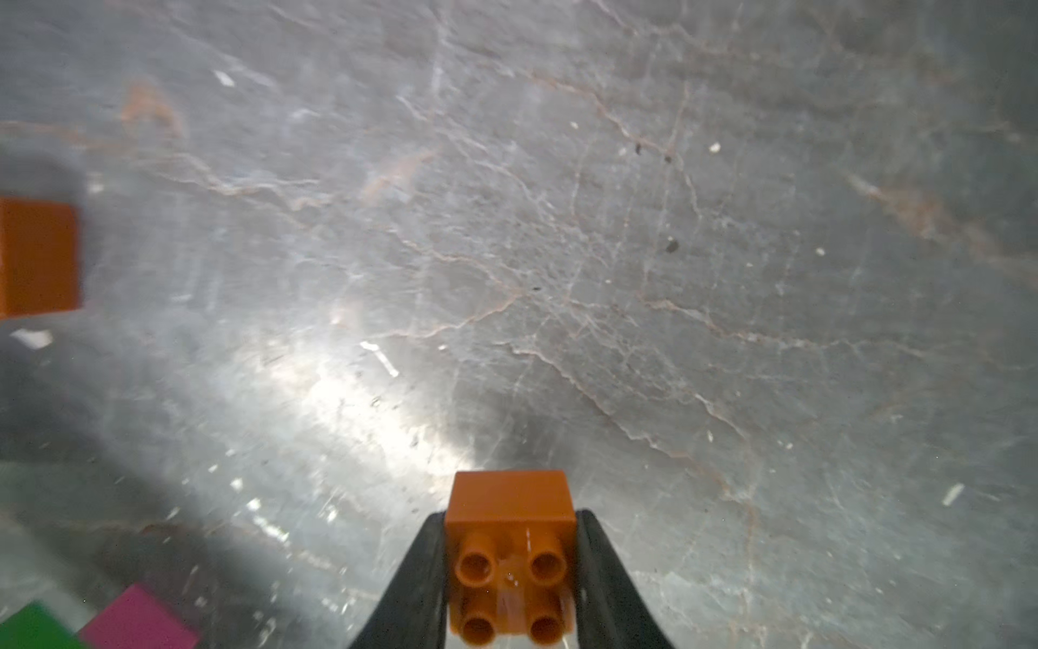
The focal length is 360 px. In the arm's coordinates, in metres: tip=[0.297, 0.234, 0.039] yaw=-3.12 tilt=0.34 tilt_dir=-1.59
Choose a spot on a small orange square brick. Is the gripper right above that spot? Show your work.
Small orange square brick: pixel (509, 501)
Where the gripper would land: (511, 531)
Error right in the image ~ -0.001 m
Error up in the image ~ 0.009 m
Image right, in the arm's axes = (cos(yaw), sin(yaw)) = (cos(-3.12), sin(-3.12)) = (-1.000, -0.022)
Image up, in the arm's axes = (-sin(yaw), cos(yaw)) = (0.022, -1.000)
Move = error right * image right + error up * image up = -0.001 * (-1.000, -0.022) + 0.009 * (0.022, -1.000) = (0.001, -0.009) m
Target = tip + move = (0.297, 0.234) + (0.001, -0.009) = (0.298, 0.225) m
Length of the move = sqrt(0.001**2 + (-0.009)**2) = 0.009 m
Lined up (within 0.02 m)? 0.009 < 0.02, so yes
